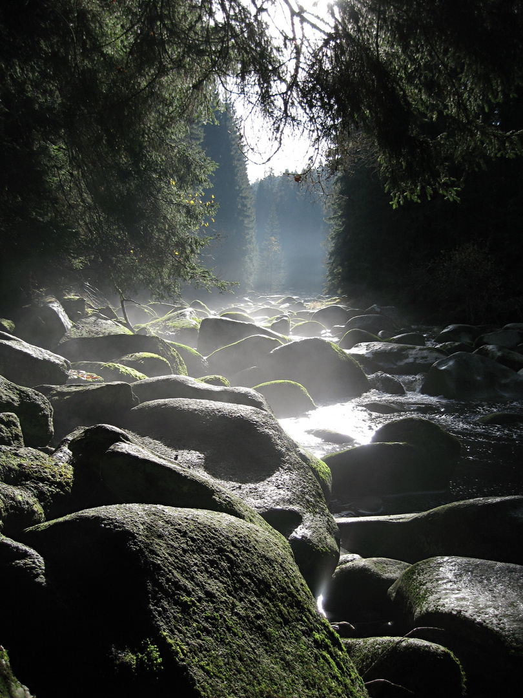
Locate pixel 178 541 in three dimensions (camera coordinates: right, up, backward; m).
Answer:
(-0.33, -0.76, -1.67)

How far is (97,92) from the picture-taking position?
15.1 feet

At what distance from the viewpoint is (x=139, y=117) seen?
4.74 m

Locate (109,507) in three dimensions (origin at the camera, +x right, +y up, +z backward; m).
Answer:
(-0.62, -0.65, -1.75)

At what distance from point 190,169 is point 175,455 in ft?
23.2

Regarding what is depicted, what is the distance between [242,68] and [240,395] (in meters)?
3.37

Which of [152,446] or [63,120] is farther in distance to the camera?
[63,120]

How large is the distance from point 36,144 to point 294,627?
6.20 meters

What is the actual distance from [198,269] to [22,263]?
119 inches

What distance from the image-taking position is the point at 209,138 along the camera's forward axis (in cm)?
4422

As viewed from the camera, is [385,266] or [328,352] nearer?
[328,352]

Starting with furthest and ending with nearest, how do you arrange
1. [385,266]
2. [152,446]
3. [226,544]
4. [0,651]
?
[385,266], [152,446], [226,544], [0,651]

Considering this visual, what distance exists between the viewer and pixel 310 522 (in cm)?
313

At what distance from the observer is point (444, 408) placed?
834 cm

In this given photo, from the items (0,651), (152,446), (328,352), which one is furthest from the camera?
(328,352)

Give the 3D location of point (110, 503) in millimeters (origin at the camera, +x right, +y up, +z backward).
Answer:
(-835, -853, -2354)

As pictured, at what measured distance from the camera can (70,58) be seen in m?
4.62

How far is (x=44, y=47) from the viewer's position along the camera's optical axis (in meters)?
4.61

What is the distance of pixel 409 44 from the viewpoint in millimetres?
3756

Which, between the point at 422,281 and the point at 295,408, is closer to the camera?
the point at 295,408

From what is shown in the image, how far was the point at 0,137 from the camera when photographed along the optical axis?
208 inches

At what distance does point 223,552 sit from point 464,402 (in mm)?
8080

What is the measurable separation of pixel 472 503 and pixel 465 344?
31.4ft
